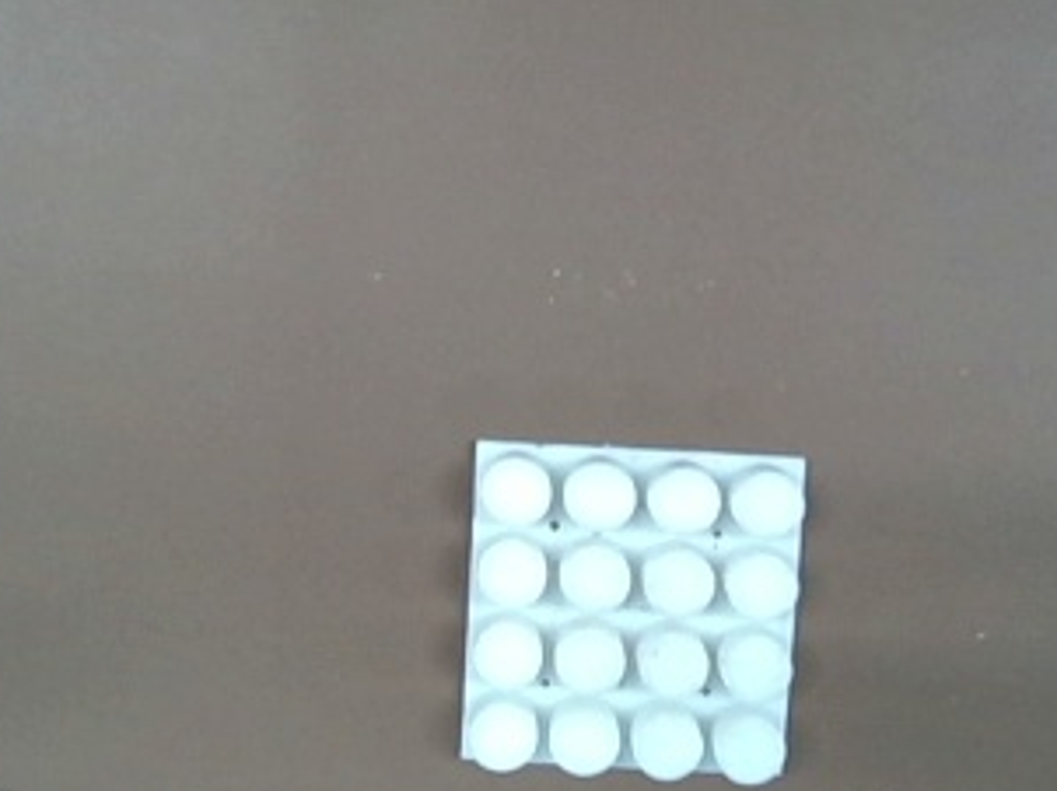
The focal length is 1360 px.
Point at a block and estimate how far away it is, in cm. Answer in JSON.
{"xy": [635, 572], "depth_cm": 52.3}
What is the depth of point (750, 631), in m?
0.521
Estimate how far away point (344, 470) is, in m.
0.528
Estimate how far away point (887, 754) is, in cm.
53.4
